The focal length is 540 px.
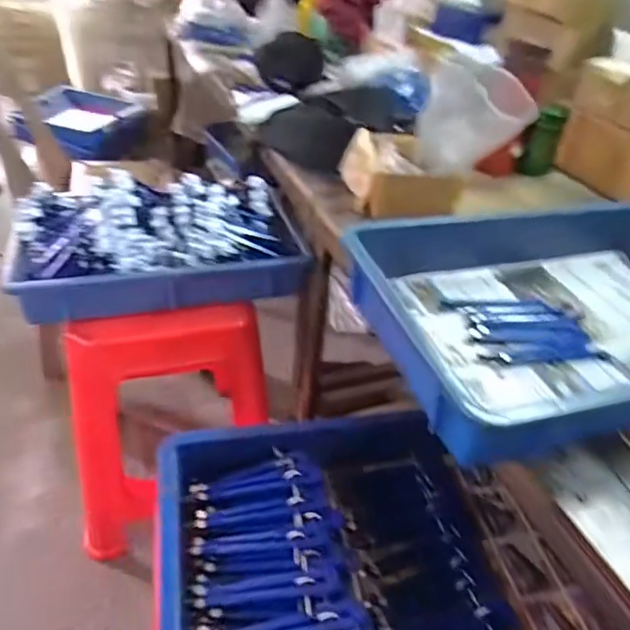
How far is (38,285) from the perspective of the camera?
74.5 cm

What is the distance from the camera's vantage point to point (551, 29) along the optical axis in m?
1.060

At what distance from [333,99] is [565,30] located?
1.625 ft

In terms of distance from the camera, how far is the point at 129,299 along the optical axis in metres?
0.799

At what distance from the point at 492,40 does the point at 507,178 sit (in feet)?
1.365

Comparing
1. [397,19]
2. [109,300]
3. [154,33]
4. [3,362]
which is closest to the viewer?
[109,300]

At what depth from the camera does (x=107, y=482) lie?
87.3cm

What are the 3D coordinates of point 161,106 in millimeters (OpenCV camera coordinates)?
(-725, -982, 2531)

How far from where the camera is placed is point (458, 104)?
2.196 ft

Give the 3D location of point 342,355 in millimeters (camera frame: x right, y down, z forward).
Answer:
(73, 109, 1437)

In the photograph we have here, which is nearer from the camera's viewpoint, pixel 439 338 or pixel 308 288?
pixel 439 338

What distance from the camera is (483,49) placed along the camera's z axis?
1217 mm

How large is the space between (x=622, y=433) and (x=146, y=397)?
3.591ft

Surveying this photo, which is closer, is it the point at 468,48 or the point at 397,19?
the point at 468,48

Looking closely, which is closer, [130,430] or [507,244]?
[507,244]

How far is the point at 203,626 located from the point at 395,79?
1096 mm

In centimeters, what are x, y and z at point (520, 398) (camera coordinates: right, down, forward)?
(18.9, 7.7, 49.3)

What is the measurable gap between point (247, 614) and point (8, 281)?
55.5 cm

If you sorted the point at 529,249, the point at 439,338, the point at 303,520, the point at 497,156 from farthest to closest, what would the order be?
the point at 497,156
the point at 529,249
the point at 439,338
the point at 303,520

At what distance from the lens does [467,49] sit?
4.094 feet

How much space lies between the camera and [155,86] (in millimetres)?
2498

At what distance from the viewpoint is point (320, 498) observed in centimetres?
50.9

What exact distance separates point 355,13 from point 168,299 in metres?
1.470
